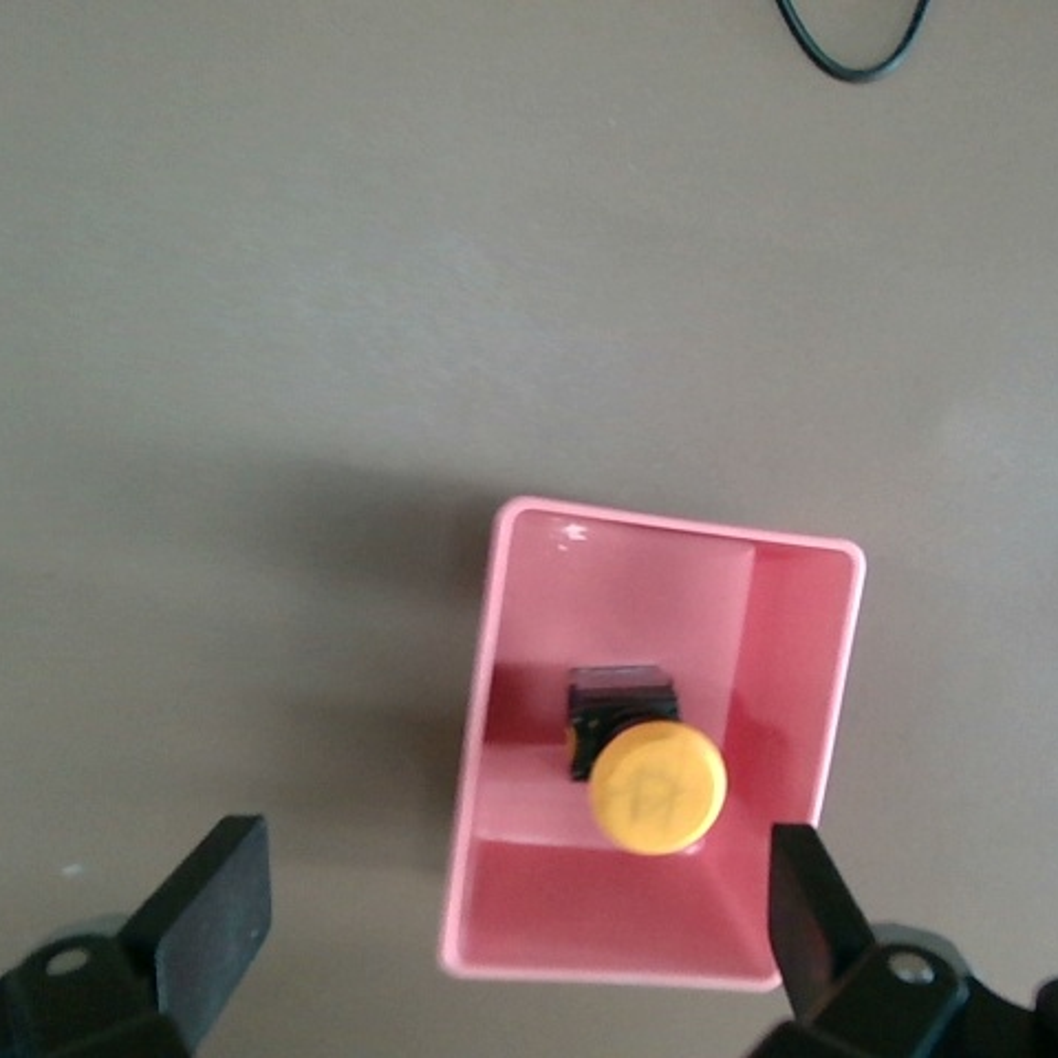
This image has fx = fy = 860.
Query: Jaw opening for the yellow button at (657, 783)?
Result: 3.9 cm.
